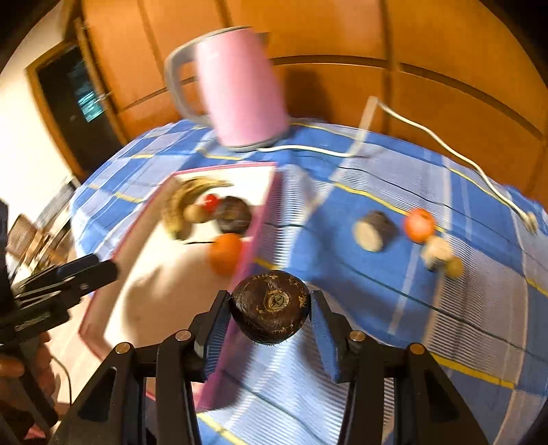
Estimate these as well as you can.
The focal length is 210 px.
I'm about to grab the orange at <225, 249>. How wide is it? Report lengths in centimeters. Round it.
Around 3 cm across.
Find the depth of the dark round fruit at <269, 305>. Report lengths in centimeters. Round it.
The dark round fruit at <269, 305> sits about 10 cm away.
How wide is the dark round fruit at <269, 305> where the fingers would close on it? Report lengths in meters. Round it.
The dark round fruit at <269, 305>: about 0.04 m.
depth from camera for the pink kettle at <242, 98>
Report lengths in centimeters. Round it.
Roughly 29 cm from the viewpoint.
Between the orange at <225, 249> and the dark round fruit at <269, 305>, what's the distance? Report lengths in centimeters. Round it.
Around 9 cm, point to point.
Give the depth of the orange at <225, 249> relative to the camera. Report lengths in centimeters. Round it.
18 cm, roughly.
